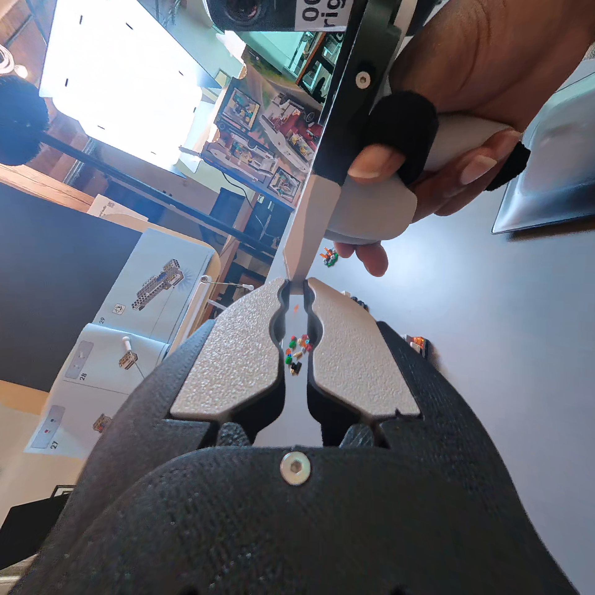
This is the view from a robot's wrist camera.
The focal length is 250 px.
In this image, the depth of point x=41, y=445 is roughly 343 mm.
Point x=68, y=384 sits 364 mm from the camera.
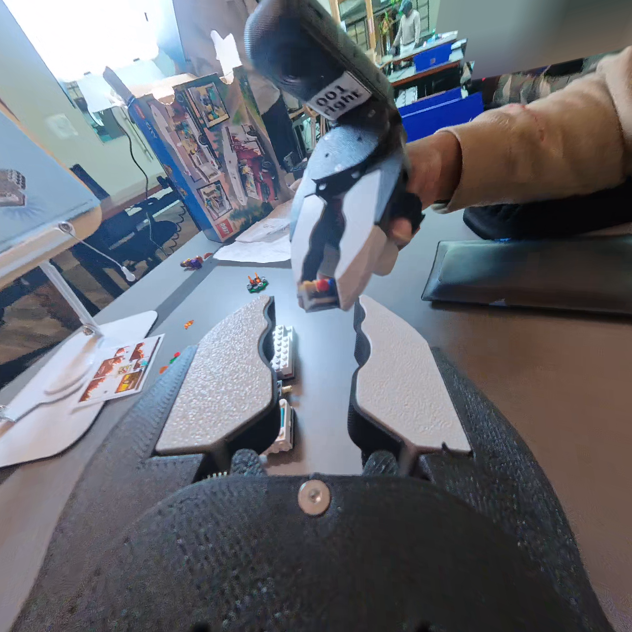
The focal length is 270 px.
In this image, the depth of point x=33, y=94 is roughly 3200 mm.
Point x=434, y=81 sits 2332 mm from the camera.
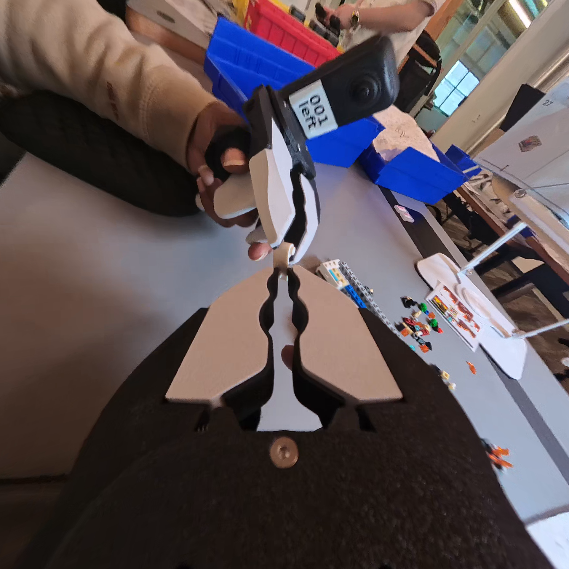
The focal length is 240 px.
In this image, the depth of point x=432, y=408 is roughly 61 mm.
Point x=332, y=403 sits 67 mm from the camera.
